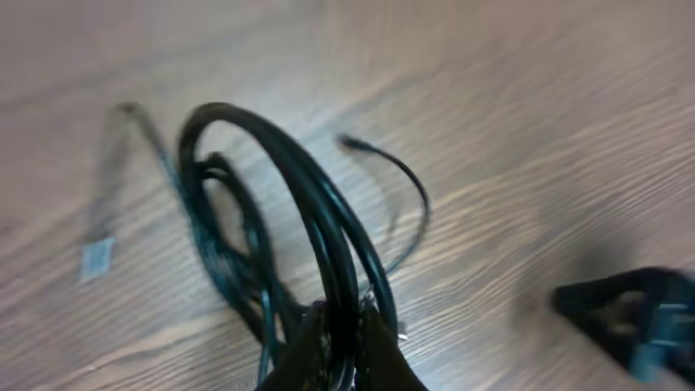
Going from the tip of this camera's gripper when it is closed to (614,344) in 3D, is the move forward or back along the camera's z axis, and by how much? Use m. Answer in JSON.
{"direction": "forward", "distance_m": 0.119}

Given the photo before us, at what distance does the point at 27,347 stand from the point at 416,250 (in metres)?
0.307

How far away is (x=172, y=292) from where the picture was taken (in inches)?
10.86

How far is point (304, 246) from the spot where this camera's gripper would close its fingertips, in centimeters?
20.8

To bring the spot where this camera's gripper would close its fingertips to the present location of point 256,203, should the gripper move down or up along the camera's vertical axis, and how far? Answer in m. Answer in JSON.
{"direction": "up", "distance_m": 0.027}

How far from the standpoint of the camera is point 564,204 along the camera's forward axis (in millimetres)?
352

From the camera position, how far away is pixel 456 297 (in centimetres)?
31.9

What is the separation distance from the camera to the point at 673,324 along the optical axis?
0.656 feet

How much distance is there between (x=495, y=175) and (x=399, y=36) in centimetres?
16.5

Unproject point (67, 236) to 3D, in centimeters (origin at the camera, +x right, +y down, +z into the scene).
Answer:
(-21.5, 3.1, 26.8)

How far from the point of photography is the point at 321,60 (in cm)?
32.4

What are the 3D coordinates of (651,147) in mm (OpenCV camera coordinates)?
(331, -53, 382)

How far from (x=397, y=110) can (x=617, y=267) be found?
0.274 metres

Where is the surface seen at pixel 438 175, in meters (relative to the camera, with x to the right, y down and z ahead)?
(0.084, -0.019, 0.331)

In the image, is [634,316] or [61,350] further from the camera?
[61,350]

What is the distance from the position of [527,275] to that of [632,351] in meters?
0.133

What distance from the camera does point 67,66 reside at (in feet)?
0.929

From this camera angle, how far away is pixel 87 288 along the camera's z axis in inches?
10.45

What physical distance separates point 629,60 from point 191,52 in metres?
0.461

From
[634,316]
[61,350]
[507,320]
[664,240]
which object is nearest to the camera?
[634,316]

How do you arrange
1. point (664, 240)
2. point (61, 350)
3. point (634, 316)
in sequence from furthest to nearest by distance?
point (664, 240) → point (61, 350) → point (634, 316)

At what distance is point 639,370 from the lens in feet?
0.657

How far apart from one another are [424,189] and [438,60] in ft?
0.429

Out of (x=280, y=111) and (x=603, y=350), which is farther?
(x=280, y=111)

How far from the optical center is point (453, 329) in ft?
1.032

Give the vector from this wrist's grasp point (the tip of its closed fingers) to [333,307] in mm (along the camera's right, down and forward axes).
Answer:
(-3, -3, 0)
